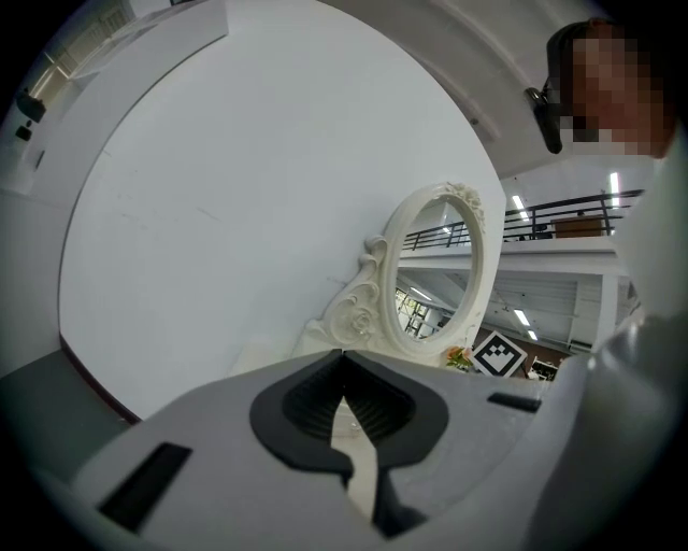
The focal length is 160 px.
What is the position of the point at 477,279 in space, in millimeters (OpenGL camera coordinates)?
(606, -29, -605)

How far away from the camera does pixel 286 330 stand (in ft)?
1.367

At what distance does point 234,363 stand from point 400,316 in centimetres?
50.8

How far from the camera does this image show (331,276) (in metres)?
0.450

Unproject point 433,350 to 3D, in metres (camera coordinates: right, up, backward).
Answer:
(0.336, -0.288, -0.522)

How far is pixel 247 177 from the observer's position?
36.4 cm

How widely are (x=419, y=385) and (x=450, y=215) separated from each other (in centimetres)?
73.4

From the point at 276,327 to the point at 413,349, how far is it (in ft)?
1.453

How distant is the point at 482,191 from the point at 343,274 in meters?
0.906

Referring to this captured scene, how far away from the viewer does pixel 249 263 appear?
0.382 meters

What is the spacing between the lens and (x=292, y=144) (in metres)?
0.393

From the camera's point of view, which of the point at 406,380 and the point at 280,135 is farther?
the point at 280,135

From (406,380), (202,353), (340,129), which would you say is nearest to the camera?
(406,380)

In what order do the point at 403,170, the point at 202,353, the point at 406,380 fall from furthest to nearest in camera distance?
the point at 403,170 → the point at 202,353 → the point at 406,380

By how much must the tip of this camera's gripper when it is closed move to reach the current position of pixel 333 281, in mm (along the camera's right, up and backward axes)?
(-35, 29, -343)

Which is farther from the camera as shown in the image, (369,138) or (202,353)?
(369,138)

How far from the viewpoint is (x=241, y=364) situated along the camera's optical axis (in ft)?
1.233

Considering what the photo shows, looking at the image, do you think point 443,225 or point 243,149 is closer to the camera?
point 243,149

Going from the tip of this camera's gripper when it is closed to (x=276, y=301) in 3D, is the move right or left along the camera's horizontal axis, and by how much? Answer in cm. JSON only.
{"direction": "left", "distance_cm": 18.4}

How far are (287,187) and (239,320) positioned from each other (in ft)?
1.245

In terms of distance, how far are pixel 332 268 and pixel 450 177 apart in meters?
0.672

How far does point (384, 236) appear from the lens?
47.6 centimetres

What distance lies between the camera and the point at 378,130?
0.470 metres

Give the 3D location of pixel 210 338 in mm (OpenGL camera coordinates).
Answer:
(-364, -180, -351)

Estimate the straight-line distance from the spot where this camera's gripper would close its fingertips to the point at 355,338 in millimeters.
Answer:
353

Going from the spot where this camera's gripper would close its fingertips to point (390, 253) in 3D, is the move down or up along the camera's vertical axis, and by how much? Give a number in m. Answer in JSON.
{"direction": "up", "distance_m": 0.108}

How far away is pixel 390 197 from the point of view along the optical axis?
1.617 ft
